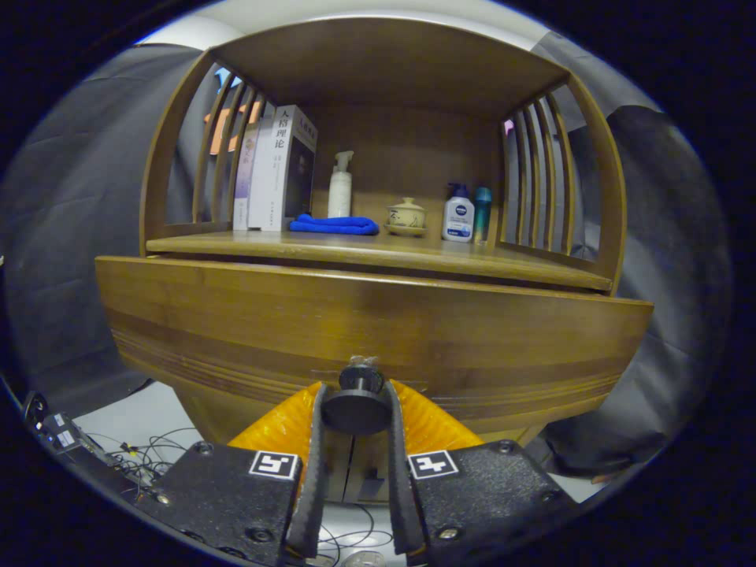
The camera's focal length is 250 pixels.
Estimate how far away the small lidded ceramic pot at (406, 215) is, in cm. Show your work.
Actual size: about 7.1 cm
Opposite edges: (388, 215), (426, 218)
Size in pixels = sqrt((426 - 388)^2 + (218 - 215)^2) = 38 px
Depth = focal length * actual size / size in pixels = 250 * 7.1 / 38 = 46.7 cm
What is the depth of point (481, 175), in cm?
46.2
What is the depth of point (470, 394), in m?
0.145
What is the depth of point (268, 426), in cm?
8.7
